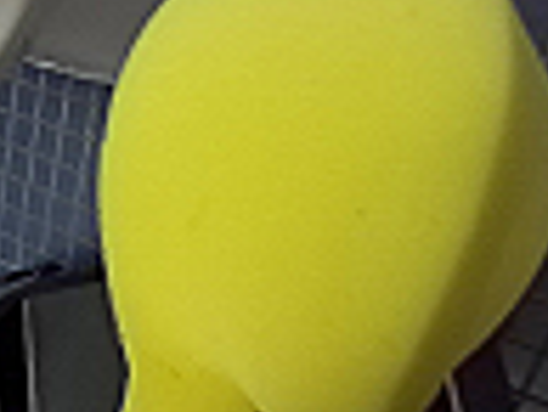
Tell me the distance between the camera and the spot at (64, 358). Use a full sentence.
Measured from the camera, the spot at (64, 358) is 48.4 cm away.
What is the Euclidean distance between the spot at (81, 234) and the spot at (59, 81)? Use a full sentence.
The direct distance between the spot at (81, 234) and the spot at (59, 81) works out to 23.9 cm.
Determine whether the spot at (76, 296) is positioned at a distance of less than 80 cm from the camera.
yes
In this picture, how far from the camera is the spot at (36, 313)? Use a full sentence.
The picture puts the spot at (36, 313) at a depth of 50.3 cm.
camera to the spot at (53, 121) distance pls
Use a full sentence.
The spot at (53, 121) is at a depth of 74.0 cm.
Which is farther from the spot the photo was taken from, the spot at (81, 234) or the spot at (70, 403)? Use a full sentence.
Measured from the camera, the farther of the spot at (81, 234) and the spot at (70, 403) is the spot at (81, 234).
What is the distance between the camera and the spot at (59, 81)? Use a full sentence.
From the lens, the spot at (59, 81) is about 72.5 cm away.
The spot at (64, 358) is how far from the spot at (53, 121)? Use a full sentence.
distance from the spot at (53, 121) to the spot at (64, 358) is roughly 40.8 cm
